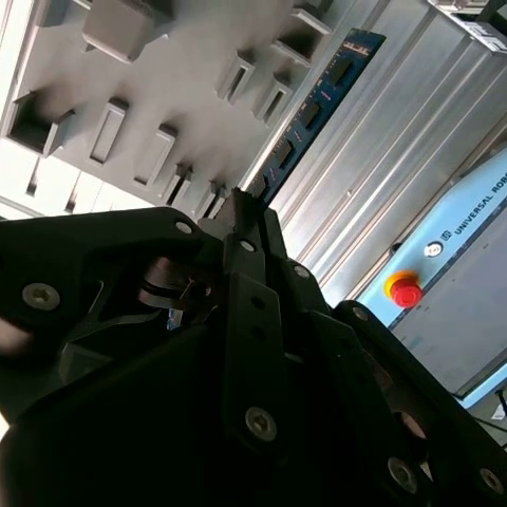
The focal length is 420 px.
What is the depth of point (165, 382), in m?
0.07
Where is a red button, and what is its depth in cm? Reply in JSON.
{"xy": [405, 290], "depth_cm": 41.2}
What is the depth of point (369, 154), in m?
0.39
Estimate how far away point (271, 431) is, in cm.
6.9
